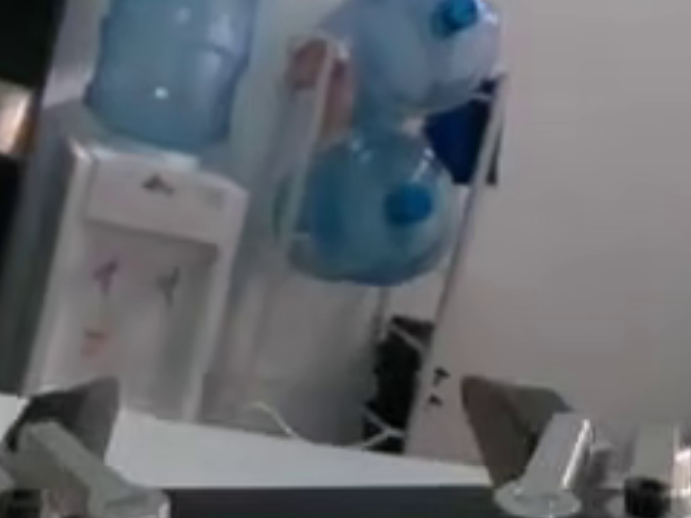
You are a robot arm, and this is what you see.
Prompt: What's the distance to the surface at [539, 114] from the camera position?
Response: Its depth is about 2.194 metres.

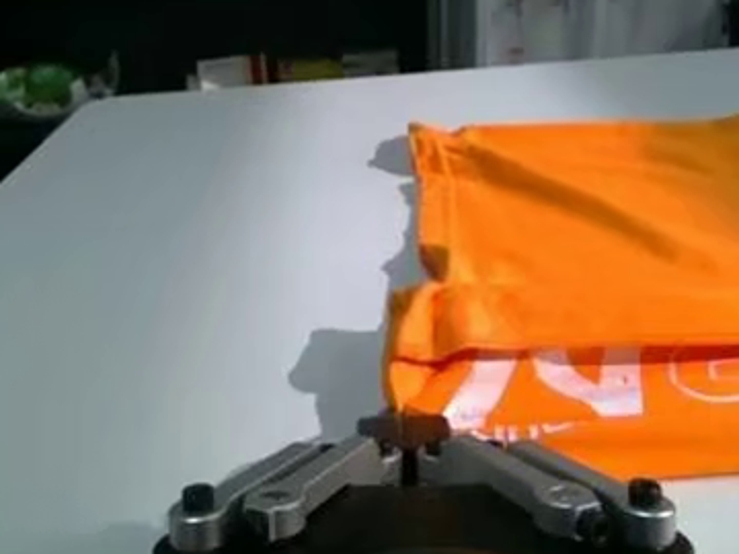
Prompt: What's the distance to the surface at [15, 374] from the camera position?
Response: Its depth is about 0.273 metres.

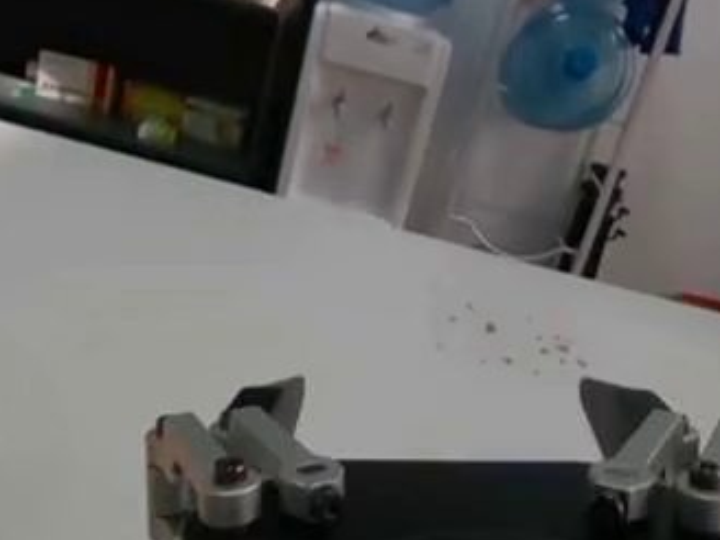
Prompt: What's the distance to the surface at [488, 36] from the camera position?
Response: Its depth is about 1.817 metres.

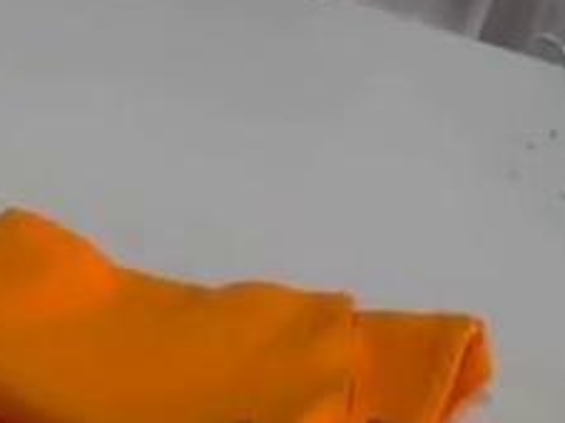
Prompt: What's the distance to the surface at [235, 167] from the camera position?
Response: Its depth is about 0.433 metres.

